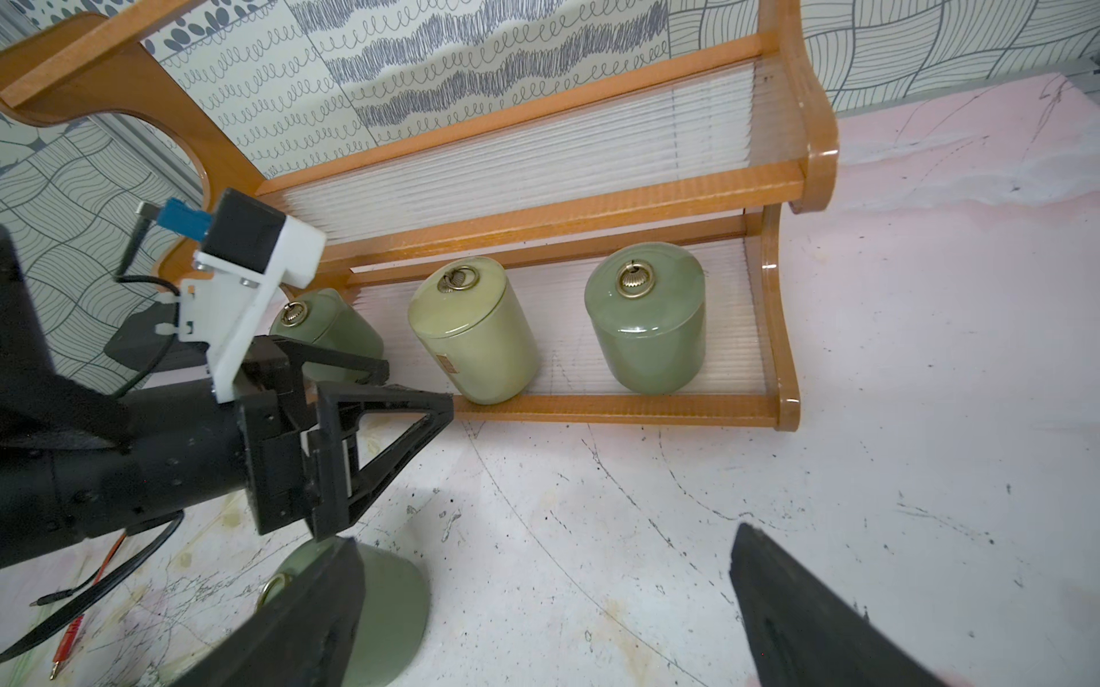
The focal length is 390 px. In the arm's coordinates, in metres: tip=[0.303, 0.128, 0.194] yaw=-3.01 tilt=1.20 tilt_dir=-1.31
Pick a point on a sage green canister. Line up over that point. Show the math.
Sage green canister: at (647, 289)
Spot straight below the gripper: (642, 636)
Error right in the image: about 0.041 m
Error up in the image: about 0.146 m
Image right, in the arm's axes = (cos(yaw), sin(yaw)) = (cos(-3.01), sin(-3.01)) = (-0.991, -0.131)
Image up, in the arm's axes = (-sin(yaw), cos(yaw)) = (0.131, -0.991)
Move = error right * image right + error up * image up = 0.041 * (-0.991, -0.131) + 0.146 * (0.131, -0.991) = (-0.022, -0.150) m
Target = tip + move = (0.303, 0.128) + (-0.022, -0.150) = (0.281, -0.022) m
Distance to move = sqrt((-0.022)^2 + (-0.150)^2) = 0.152 m
Lined up already (within 0.02 m)? 0.152 >= 0.02, so no
